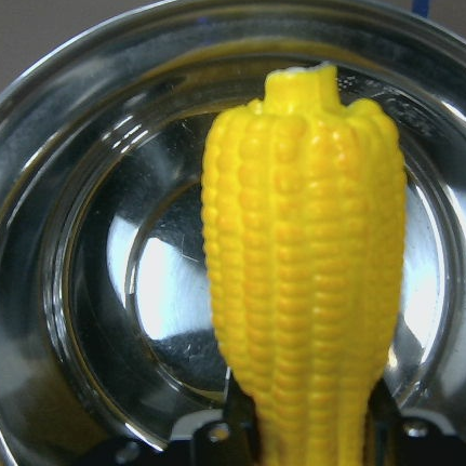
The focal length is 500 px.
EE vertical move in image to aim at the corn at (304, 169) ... up
